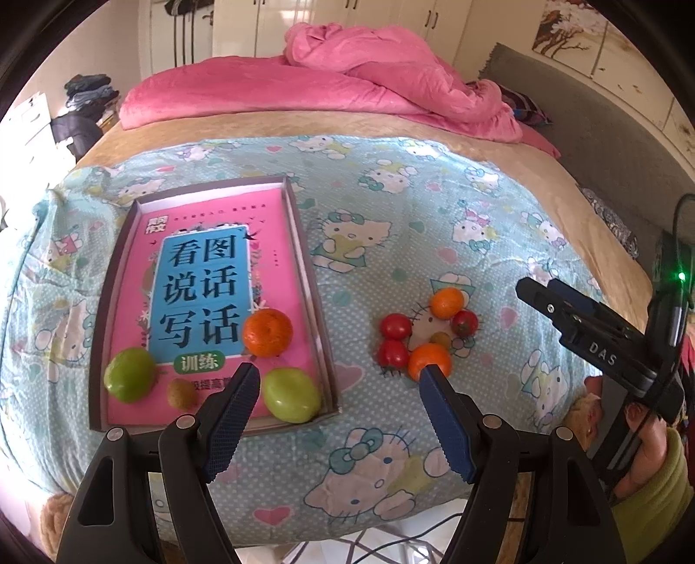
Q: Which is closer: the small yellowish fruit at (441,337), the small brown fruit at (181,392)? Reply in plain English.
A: The nearer to the camera, of the small yellowish fruit at (441,337) and the small brown fruit at (181,392), is the small brown fruit.
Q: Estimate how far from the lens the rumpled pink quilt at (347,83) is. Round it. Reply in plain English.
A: Measured from the camera, the rumpled pink quilt at (347,83) is 24 inches away.
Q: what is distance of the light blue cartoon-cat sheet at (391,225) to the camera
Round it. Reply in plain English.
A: From where the picture was taken, the light blue cartoon-cat sheet at (391,225) is about 14 inches away.
